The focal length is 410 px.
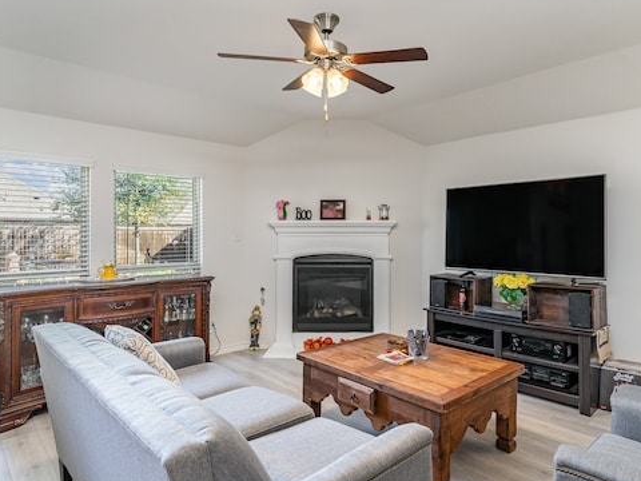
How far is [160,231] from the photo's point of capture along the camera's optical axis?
4.68 meters

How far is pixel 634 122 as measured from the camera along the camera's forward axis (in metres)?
3.28

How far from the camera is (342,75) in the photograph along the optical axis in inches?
96.1

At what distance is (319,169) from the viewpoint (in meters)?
5.09

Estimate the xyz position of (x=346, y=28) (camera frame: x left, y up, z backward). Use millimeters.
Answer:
(-182, 1430, -2686)

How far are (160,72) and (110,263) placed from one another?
192 cm

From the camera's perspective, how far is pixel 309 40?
2.06m

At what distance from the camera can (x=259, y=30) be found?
2.75 m

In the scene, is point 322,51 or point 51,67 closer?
point 322,51

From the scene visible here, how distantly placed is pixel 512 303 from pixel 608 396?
3.45 feet

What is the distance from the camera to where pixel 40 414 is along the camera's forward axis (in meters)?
3.48

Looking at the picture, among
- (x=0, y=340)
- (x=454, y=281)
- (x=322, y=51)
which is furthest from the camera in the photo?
(x=454, y=281)

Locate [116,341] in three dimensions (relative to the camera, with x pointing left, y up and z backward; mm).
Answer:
(1028, -509, -2207)

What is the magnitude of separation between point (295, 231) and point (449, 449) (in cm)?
325

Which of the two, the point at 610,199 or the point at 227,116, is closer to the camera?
the point at 610,199

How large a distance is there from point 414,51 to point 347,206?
122 inches

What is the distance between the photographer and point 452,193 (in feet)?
14.4

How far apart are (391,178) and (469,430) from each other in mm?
3039

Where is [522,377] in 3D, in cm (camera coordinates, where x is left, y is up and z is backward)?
(-183, -123, -358)

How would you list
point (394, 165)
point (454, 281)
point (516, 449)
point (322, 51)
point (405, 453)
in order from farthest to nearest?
point (394, 165) → point (454, 281) → point (516, 449) → point (322, 51) → point (405, 453)

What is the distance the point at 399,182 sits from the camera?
16.5 ft

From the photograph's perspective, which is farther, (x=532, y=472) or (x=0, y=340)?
(x=0, y=340)

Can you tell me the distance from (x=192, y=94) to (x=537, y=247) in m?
3.62
